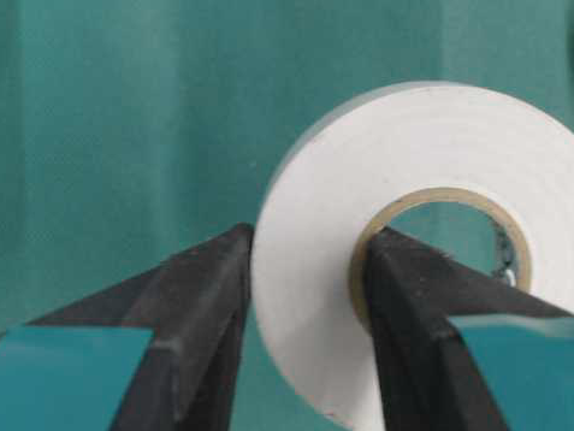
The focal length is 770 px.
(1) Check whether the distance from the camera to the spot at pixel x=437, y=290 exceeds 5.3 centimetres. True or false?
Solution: True
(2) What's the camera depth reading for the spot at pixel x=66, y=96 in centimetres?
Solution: 23.3 centimetres
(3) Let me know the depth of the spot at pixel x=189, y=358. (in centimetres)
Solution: 9.3 centimetres
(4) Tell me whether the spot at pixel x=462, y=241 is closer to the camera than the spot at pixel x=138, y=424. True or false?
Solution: False
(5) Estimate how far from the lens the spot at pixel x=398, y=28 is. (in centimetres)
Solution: 24.0 centimetres
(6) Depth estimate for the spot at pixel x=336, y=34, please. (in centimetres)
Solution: 23.9 centimetres
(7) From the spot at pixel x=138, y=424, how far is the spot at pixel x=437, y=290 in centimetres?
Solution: 4.6 centimetres
